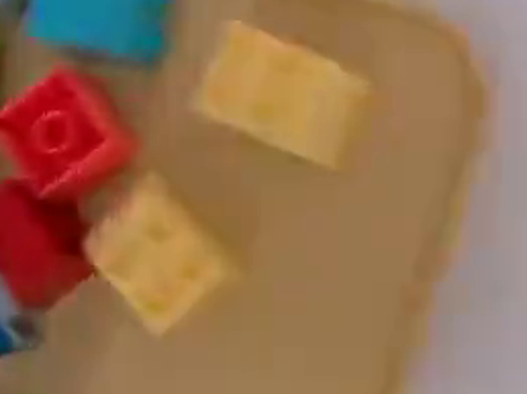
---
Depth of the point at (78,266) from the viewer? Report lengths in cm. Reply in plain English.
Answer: Estimated at 27.4 centimetres.
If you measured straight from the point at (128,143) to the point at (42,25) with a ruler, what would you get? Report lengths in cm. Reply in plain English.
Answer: Straight line: 4.4 centimetres.
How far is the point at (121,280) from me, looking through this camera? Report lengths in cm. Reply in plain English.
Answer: The camera is 26.7 centimetres from the point at (121,280).
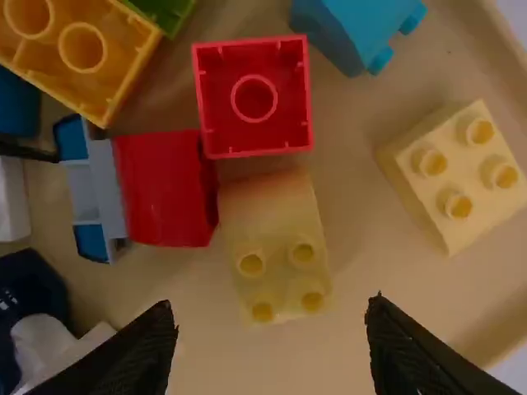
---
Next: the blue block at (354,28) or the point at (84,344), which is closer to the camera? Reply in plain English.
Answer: The nearer one is the blue block at (354,28).
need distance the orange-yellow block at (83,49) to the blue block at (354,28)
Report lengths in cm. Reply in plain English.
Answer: Close to 7.7 centimetres.
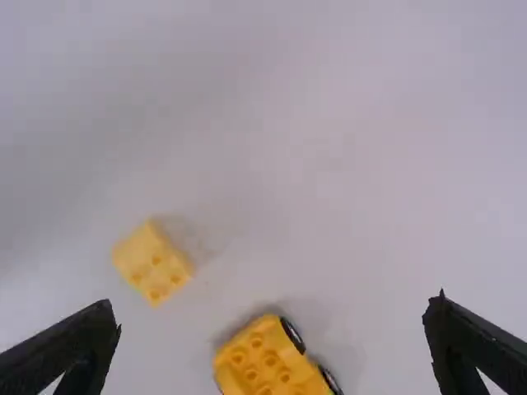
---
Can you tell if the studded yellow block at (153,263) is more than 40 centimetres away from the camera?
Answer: Nope
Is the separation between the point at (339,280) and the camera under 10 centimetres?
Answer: Nope
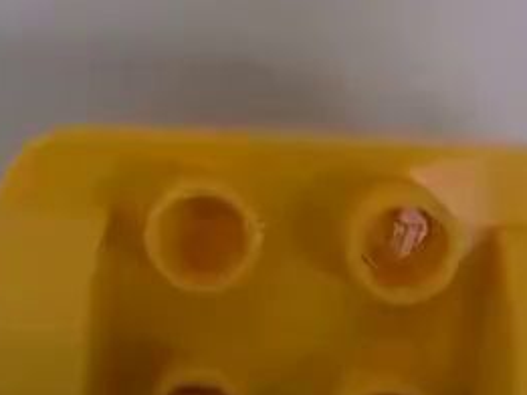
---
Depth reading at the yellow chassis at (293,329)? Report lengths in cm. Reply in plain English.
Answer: The yellow chassis at (293,329) sits about 6.5 centimetres away.
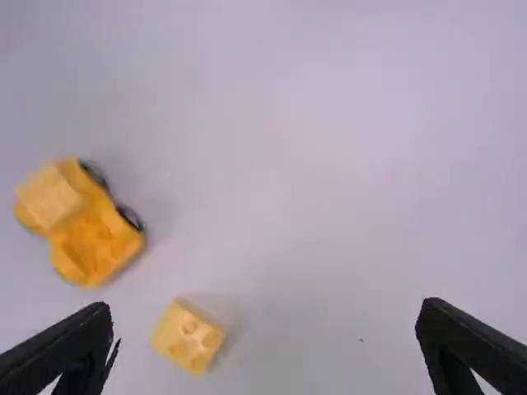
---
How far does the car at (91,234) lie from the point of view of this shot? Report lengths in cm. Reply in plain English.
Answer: Approximately 23.0 centimetres.
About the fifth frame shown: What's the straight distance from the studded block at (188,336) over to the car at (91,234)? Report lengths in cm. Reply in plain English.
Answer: Looks like 9.9 centimetres.
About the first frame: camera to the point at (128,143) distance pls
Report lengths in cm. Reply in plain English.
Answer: 27.8 centimetres or so.
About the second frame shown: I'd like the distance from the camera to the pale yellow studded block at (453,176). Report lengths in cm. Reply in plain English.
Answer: Around 10.2 centimetres.
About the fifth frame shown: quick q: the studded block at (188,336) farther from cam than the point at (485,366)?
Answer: Yep
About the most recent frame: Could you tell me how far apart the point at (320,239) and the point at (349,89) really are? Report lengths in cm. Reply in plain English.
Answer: Roughly 13.4 centimetres.
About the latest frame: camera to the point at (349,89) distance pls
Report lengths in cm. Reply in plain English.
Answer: The point at (349,89) sits about 28.1 centimetres away.
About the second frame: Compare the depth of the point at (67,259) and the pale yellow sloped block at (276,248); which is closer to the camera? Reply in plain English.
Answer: Should be the pale yellow sloped block at (276,248).
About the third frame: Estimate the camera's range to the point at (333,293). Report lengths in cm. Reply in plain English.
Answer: Roughly 23.8 centimetres.
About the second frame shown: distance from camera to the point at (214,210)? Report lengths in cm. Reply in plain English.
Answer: Roughly 10.4 centimetres from the viewpoint.
